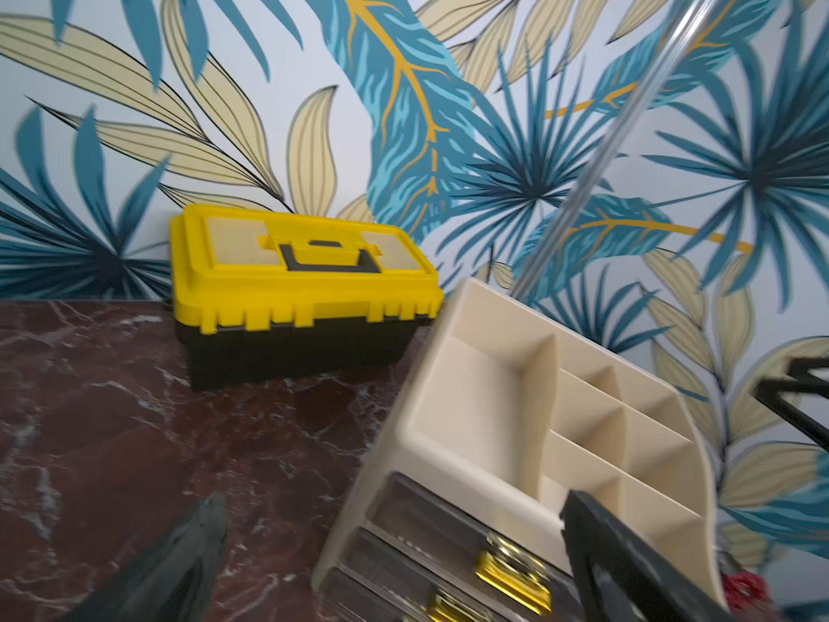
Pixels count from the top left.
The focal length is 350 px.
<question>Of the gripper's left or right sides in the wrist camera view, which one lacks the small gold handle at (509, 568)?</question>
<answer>left</answer>
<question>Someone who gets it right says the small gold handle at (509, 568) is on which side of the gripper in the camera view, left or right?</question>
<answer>right</answer>
